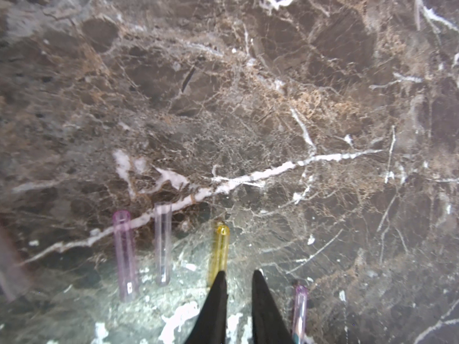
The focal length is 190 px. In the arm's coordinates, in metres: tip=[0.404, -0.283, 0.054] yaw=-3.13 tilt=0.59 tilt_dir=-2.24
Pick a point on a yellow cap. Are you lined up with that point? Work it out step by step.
Yellow cap: pixel (219, 252)
Where the gripper would land: (215, 247)
Gap right in the picture: about 0.003 m
Gap up in the picture: about -0.004 m
Picture right, in the arm's axes = (cos(yaw), sin(yaw)) = (cos(-3.13), sin(-3.13)) = (-1.000, -0.012)
Picture up, in the arm's axes = (-sin(yaw), cos(yaw)) = (0.012, -1.000)
Move = gap right * picture right + gap up * picture up = 0.003 * (-1.000, -0.012) + (-0.004) * (0.012, -1.000) = (-0.003, 0.004) m
Target = tip + move = (0.404, -0.283) + (-0.003, 0.004) = (0.401, -0.279) m
Distance to move = sqrt((-0.003)^2 + 0.004^2) = 0.005 m
Lined up (within 0.02 m)? 0.005 < 0.02, so yes
